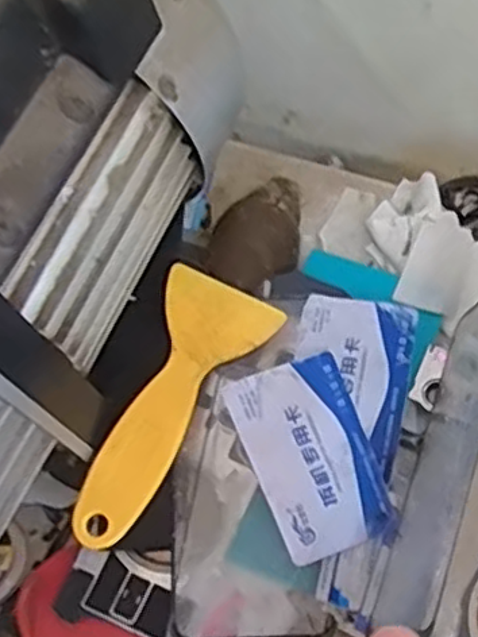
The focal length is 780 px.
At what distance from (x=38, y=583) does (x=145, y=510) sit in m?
0.07

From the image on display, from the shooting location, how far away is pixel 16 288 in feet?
0.99

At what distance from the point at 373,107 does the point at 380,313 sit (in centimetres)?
17.5

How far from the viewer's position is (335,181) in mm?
442

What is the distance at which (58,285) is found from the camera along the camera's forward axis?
315 millimetres

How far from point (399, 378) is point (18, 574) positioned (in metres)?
0.20

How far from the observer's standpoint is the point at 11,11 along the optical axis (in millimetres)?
292

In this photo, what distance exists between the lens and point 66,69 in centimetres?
31.7

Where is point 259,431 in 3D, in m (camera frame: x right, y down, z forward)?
(0.010, 0.050, 0.338)

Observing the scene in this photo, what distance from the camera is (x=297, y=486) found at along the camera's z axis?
12.89 inches

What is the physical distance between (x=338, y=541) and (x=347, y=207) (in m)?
0.19

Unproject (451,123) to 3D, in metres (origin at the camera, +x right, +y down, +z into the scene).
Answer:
(0.125, -0.110, 0.465)

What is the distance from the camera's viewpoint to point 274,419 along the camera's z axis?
34.0 cm

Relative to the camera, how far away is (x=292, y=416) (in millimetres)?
340

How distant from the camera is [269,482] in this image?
32.9 cm

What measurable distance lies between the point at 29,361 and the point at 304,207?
6.45 inches

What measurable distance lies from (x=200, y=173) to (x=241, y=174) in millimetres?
80

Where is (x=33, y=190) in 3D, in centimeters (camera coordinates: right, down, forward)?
(-7.0, -4.1, 29.8)
